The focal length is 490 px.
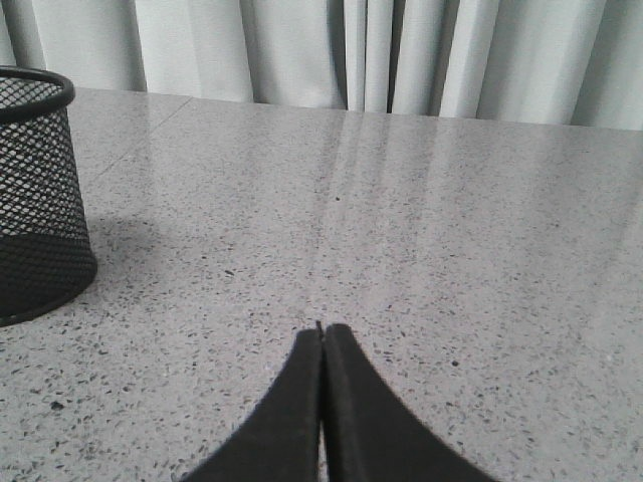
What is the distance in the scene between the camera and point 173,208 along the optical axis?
33.5 centimetres

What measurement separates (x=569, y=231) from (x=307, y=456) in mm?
326

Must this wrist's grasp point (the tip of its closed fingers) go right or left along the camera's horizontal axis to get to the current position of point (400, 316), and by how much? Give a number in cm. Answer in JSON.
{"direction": "right", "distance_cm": 3.7}

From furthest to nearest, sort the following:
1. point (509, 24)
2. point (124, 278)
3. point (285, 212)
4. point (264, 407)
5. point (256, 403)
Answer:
point (509, 24), point (285, 212), point (124, 278), point (256, 403), point (264, 407)

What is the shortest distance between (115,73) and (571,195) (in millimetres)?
519

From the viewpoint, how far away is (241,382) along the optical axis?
0.20 metres

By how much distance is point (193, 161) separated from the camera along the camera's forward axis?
41.4 cm

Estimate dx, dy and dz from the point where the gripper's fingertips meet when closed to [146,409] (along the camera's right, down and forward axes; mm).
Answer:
(-68, 36, 70)

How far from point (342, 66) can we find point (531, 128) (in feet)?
0.77

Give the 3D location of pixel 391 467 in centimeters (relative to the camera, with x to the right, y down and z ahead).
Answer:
(0.8, 3.0, 6.2)

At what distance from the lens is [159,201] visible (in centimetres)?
34.3

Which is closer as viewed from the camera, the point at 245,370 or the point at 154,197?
the point at 245,370

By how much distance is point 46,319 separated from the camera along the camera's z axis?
0.748ft

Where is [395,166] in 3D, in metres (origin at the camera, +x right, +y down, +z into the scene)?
(0.062, -0.057, 0.435)

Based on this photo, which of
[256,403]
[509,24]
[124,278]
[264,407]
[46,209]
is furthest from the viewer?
[509,24]

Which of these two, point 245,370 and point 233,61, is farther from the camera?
point 233,61

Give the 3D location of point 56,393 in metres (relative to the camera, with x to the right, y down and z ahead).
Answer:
(-0.103, 0.063, 0.191)

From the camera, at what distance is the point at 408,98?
613 millimetres

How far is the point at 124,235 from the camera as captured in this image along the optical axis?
0.30 meters

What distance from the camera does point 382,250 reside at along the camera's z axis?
0.30 meters

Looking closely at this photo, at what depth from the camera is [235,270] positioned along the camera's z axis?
0.27m

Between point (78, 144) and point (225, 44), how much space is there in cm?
22.3

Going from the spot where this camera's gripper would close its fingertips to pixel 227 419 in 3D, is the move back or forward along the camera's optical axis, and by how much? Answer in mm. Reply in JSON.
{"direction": "forward", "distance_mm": 68}

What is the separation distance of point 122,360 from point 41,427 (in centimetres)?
3.8

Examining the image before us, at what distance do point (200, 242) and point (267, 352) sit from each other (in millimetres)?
105

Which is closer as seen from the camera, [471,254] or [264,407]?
[264,407]

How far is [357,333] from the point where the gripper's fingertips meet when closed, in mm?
118
